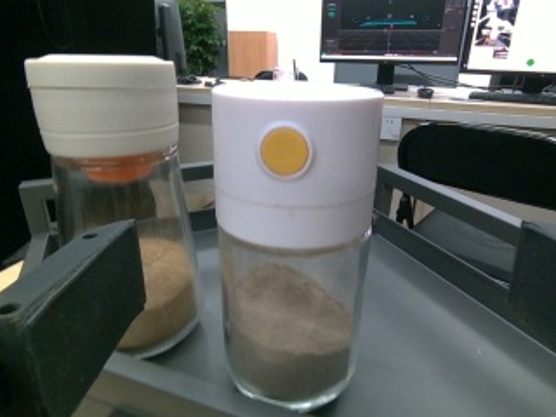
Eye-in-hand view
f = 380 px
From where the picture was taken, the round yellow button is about 13.4 centimeters away.
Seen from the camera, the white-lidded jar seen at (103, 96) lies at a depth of 17.0 centimeters.
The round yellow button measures 1.7 centimeters across.
